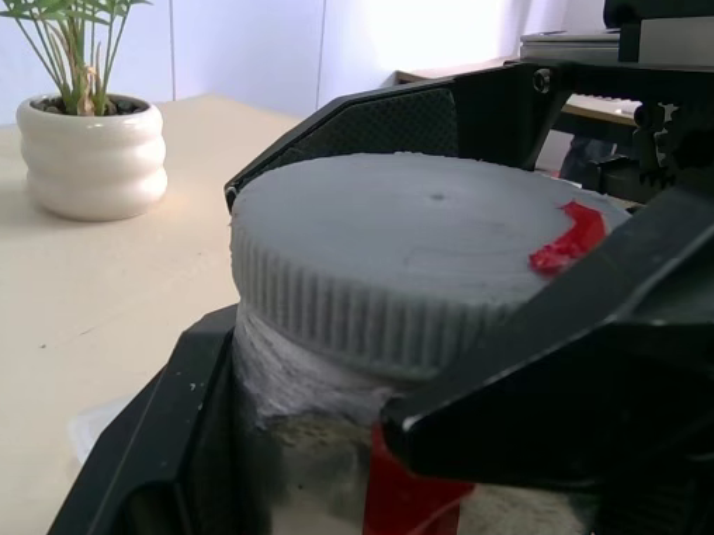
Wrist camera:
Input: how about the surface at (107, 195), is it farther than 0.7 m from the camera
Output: No.
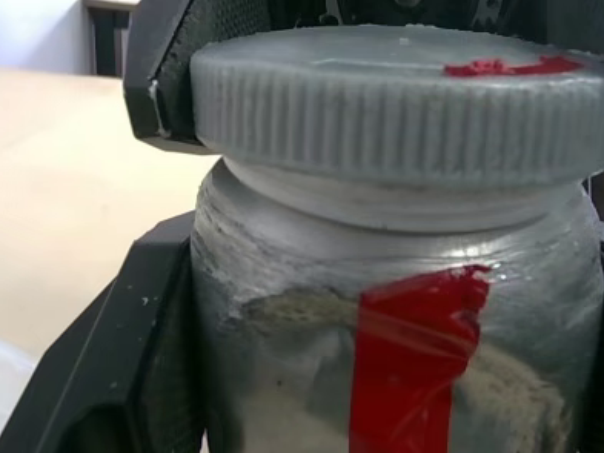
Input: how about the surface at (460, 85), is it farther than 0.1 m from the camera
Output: No.
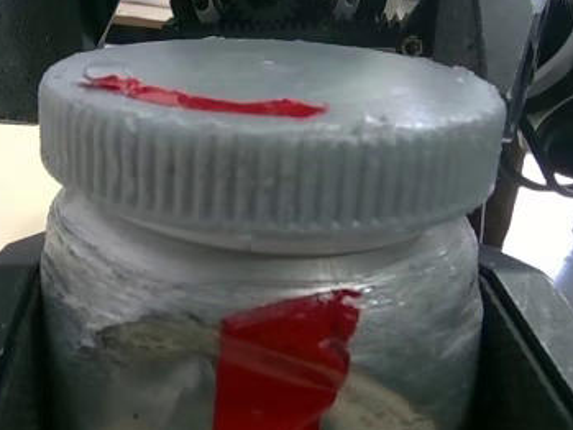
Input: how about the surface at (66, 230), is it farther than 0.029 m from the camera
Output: Yes.
